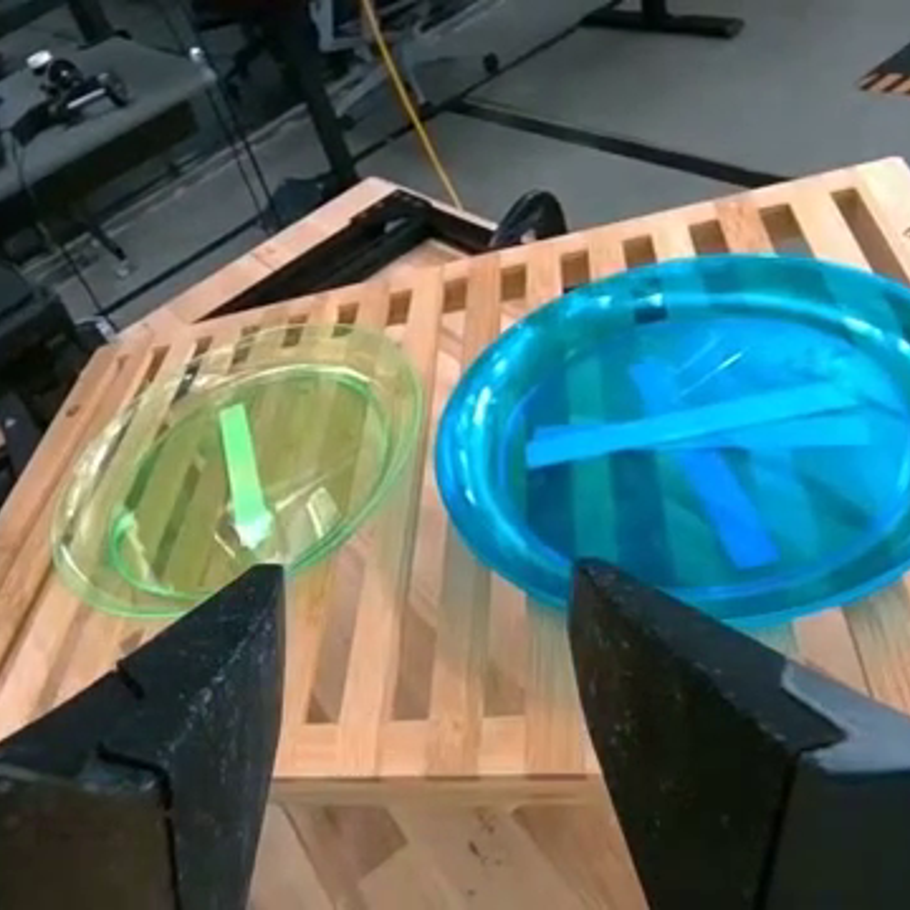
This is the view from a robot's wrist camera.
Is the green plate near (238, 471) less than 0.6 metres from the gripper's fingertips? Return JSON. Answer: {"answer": true}
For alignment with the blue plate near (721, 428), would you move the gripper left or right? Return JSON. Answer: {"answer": "right"}
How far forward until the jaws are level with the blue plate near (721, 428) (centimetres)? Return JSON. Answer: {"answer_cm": 14.7}
